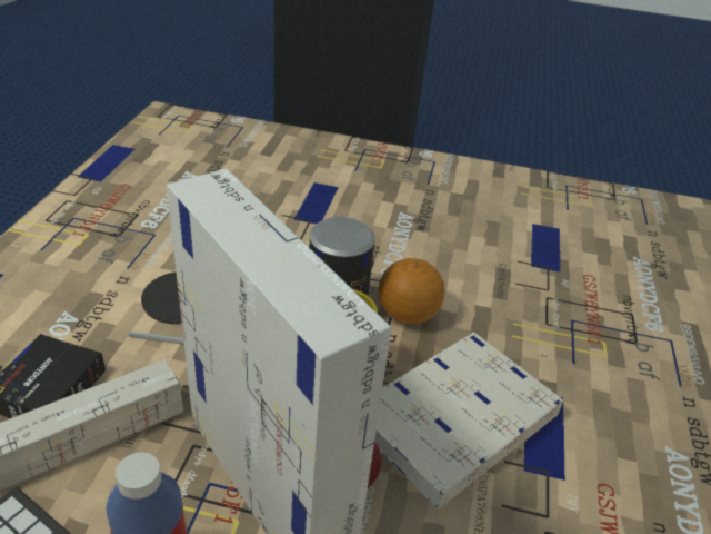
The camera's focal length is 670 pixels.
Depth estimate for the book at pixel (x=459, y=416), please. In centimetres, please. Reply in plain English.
Looks like 67.5 cm.
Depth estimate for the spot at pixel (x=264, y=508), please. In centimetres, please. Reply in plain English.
Looks like 56.4 cm.
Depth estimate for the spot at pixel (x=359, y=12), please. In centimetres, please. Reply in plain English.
Looks like 201.9 cm.
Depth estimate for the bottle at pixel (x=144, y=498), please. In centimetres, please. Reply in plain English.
Looks like 47.9 cm.
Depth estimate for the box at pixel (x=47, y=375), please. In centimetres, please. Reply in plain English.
Looks like 67.0 cm.
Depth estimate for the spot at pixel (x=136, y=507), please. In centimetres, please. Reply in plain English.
Looks like 47.9 cm.
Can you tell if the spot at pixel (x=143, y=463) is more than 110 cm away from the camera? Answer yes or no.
No
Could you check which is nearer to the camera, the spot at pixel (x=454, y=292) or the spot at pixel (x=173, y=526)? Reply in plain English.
The nearer one is the spot at pixel (x=173, y=526).
